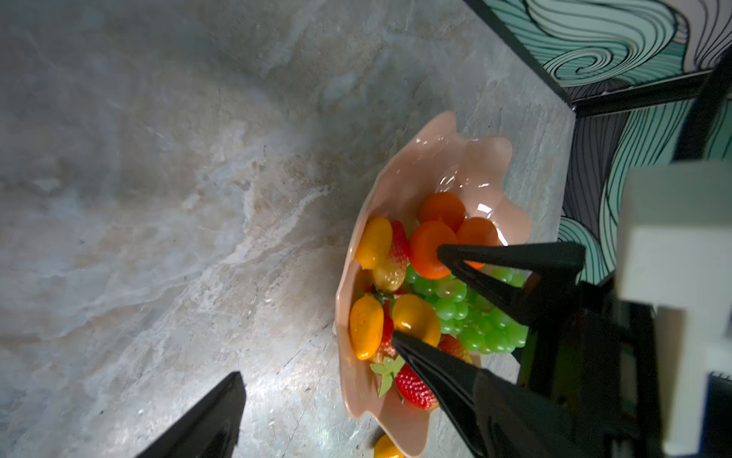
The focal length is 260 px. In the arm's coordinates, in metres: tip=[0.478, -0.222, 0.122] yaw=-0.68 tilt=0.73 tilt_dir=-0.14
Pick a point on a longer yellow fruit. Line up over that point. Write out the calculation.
Longer yellow fruit: at (367, 312)
Spot straight below the gripper: (266, 295)
Offset right in the image ≈ 0.052 m
Offset up in the image ≈ -0.011 m
Image right, in the arm's axes = (cos(yaw), sin(yaw)) = (cos(-0.68), sin(-0.68)) = (0.778, -0.629)
Image up, in the arm's axes = (-sin(yaw), cos(yaw)) = (0.629, 0.778)
Move = offset right * image right + offset up * image up = 0.052 * (0.778, -0.629) + (-0.011) * (0.629, 0.778) = (0.034, -0.041) m
Target = tip + move = (0.478, -0.222) + (0.034, -0.041) = (0.512, -0.263) m
Length of the move = sqrt(0.034^2 + (-0.041)^2) = 0.053 m
Lined up already (within 0.02 m)? 0.053 >= 0.02, so no
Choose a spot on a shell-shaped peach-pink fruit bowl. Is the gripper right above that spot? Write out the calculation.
Shell-shaped peach-pink fruit bowl: at (443, 161)
Spot straight below the gripper: (266, 295)
Offset right in the image ≈ 0.141 m
Offset up in the image ≈ 0.092 m
Image right, in the arm's axes = (cos(yaw), sin(yaw)) = (cos(-0.68), sin(-0.68)) = (0.778, -0.629)
Image up, in the arm's axes = (-sin(yaw), cos(yaw)) = (0.629, 0.778)
Move = offset right * image right + offset up * image up = 0.141 * (0.778, -0.629) + 0.092 * (0.629, 0.778) = (0.168, -0.017) m
Target = tip + move = (0.478, -0.222) + (0.168, -0.017) = (0.646, -0.239) m
Length of the move = sqrt(0.168^2 + (-0.017)^2) = 0.169 m
Lined up (within 0.02 m)? 0.169 >= 0.02, so no
